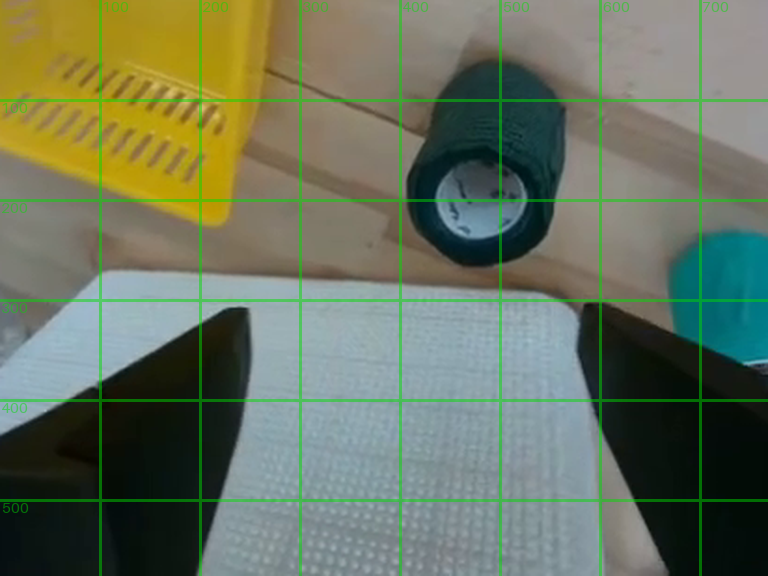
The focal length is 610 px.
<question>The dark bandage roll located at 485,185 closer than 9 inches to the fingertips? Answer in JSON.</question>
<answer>{"estimate": true}</answer>
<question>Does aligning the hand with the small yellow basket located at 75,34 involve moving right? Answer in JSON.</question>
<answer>{"estimate": false}</answer>
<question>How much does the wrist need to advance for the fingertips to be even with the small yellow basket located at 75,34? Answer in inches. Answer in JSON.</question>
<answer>{"estimate_in": 6.2}</answer>
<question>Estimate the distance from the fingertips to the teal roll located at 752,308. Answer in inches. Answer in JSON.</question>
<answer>{"estimate_in": 5.9}</answer>
